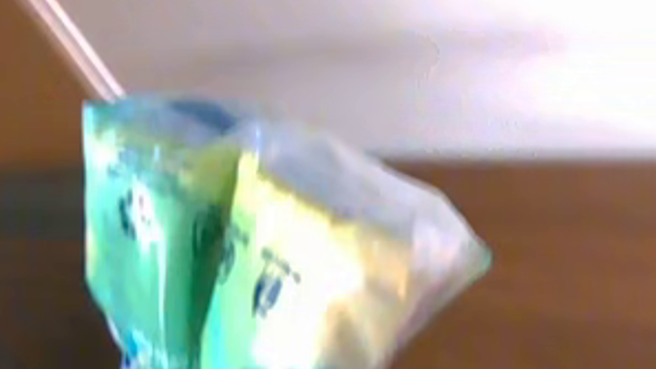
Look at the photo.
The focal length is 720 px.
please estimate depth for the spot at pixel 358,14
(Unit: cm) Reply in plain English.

Roughly 57.1 centimetres.

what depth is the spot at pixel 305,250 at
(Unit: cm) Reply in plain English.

Estimated at 7.8 centimetres.

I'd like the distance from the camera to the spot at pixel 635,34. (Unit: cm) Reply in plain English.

It's 52.2 centimetres away.

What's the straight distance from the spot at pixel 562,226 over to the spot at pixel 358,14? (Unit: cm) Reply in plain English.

roughly 23.4 centimetres

